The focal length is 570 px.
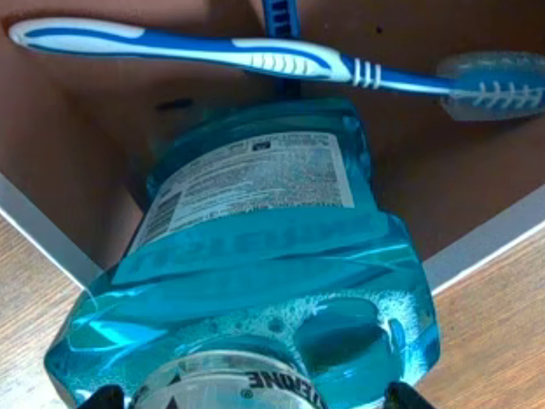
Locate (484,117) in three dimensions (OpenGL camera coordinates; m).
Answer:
(0.069, 0.028, -0.187)

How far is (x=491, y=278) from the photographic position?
0.269 m

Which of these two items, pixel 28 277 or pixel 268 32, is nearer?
pixel 268 32

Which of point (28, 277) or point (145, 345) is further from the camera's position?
point (28, 277)

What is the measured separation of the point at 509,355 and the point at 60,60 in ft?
0.827

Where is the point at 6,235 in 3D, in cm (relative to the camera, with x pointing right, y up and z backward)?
(-11.4, -1.3, -24.0)

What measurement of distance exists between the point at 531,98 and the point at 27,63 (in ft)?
0.566

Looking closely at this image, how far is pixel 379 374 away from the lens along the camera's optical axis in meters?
0.118

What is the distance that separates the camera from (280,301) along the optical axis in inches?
4.19

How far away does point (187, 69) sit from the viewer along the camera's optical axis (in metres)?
0.214

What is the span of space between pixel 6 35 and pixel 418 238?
15.9 centimetres

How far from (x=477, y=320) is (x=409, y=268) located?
0.609 feet

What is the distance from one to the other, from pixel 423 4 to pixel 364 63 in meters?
0.047

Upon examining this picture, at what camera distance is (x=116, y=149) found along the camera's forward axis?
0.224 m

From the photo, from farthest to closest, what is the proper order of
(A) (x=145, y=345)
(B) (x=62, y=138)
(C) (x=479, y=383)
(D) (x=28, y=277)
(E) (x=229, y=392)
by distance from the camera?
(C) (x=479, y=383) > (D) (x=28, y=277) > (B) (x=62, y=138) > (A) (x=145, y=345) > (E) (x=229, y=392)

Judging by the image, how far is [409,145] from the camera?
229mm

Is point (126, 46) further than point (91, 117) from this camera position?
No

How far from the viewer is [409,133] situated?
229 mm

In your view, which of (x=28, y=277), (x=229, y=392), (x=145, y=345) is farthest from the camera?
(x=28, y=277)

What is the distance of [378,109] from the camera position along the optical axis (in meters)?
0.226

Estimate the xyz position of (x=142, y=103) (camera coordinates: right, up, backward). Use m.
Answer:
(-0.050, 0.039, -0.219)

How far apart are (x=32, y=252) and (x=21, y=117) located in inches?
3.69

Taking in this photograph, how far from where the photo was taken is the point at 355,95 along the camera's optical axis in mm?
223
